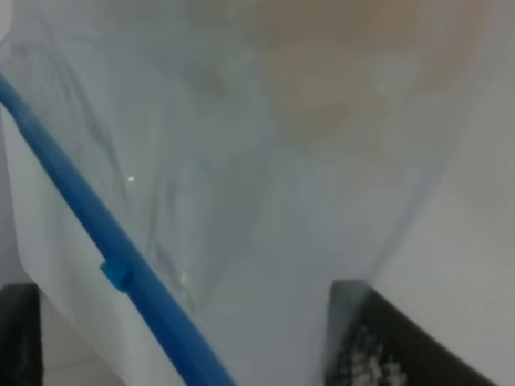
**how far do I still have to push forward to be even with the bag @ x=251, y=166
Report lengths in centimeters. Return JSON.**
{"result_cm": 16.1}

**Is the bag @ x=251, y=166 leftward or rightward of the gripper? Return JSON.**
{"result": "right"}

